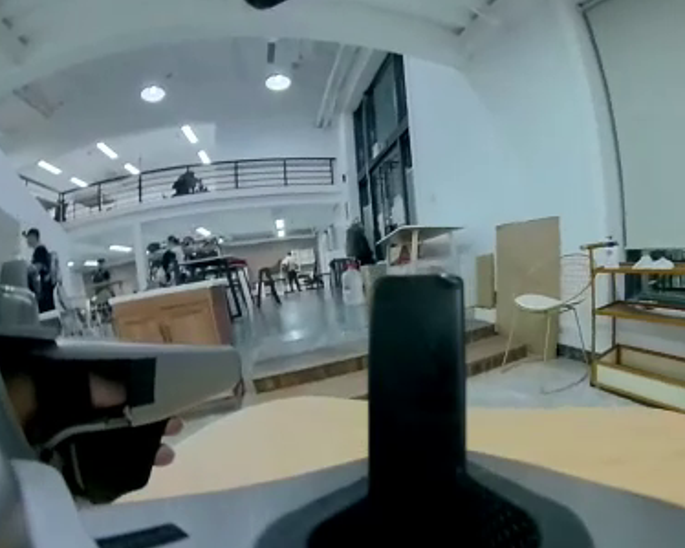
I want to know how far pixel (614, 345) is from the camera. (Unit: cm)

About 102.2 cm.

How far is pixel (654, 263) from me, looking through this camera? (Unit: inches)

About 28.9 in.

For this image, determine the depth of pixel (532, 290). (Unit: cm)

About 165.4 cm.

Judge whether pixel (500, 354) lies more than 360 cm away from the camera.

No.

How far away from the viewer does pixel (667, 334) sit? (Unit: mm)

About 752 mm.

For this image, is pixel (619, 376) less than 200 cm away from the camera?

Yes.

